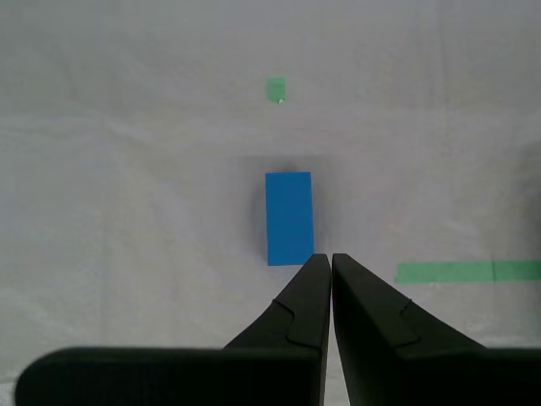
farther item, the point at (282, 185) vs the point at (445, 59):
The point at (445, 59).
closest between the point at (310, 401) and the point at (335, 223):
The point at (310, 401).
distance the point at (445, 59) to the point at (27, 39):
42.3 cm.
camera-to-point at (27, 39) distance:
39.4 cm.
